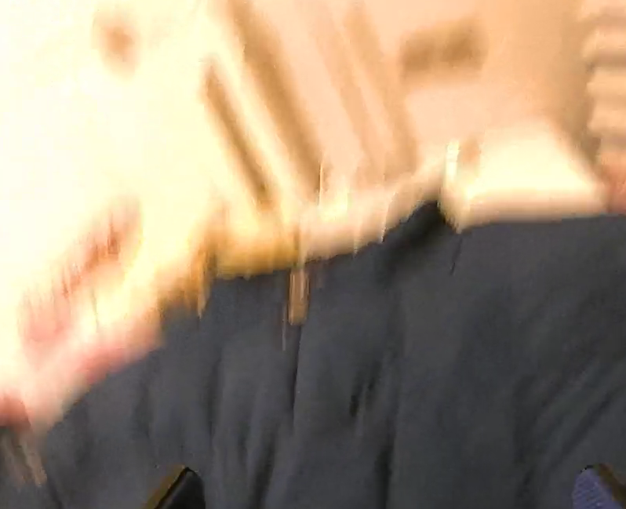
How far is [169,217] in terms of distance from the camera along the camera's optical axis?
3.829 feet

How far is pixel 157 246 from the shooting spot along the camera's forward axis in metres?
1.05

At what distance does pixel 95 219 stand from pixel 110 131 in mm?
262

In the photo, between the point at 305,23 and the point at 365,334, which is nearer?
the point at 365,334

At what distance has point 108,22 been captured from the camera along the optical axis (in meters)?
1.01

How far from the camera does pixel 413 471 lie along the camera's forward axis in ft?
0.55

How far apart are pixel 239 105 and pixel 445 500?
0.97 m

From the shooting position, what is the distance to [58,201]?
124.1cm

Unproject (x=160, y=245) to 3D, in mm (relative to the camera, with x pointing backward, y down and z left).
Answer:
(-1054, -30, 342)

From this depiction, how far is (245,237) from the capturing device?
1088 millimetres

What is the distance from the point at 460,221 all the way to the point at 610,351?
0.17m

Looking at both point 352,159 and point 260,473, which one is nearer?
point 260,473

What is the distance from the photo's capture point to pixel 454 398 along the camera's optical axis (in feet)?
0.63

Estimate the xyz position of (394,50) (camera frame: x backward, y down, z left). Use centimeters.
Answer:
(-93.6, -42.8, -15.3)

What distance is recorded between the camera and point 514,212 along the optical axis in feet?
0.98

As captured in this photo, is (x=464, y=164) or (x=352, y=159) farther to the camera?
(x=352, y=159)

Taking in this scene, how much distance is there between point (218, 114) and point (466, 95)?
0.53 metres

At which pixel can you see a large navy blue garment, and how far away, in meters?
(465,388), 0.193 meters
